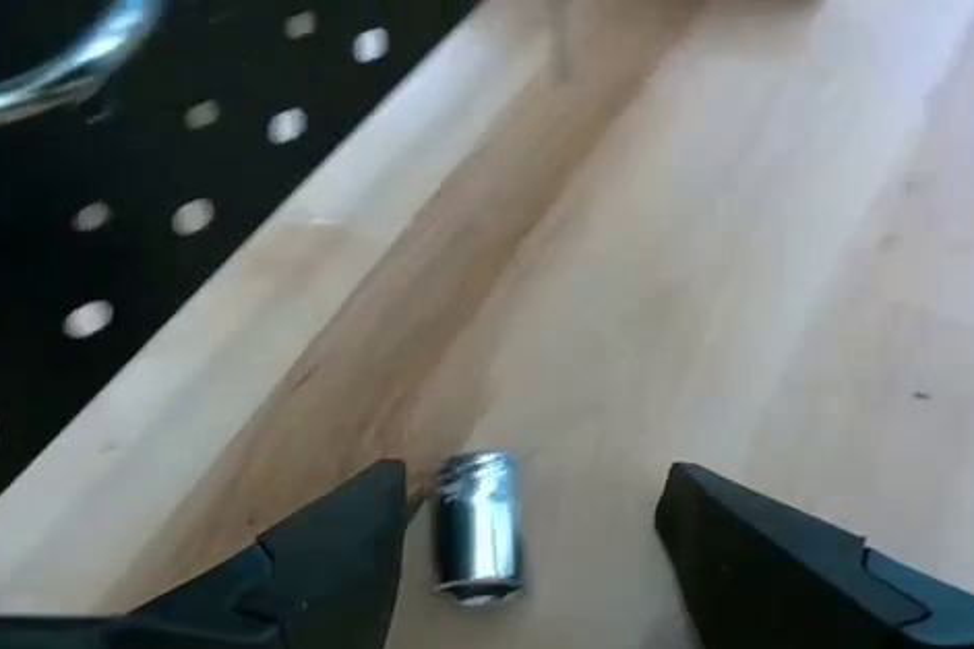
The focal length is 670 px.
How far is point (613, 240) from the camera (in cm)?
13.3
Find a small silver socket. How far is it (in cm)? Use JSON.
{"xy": [478, 526], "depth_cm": 10.3}
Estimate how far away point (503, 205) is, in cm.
14.3
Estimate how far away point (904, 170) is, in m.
0.126
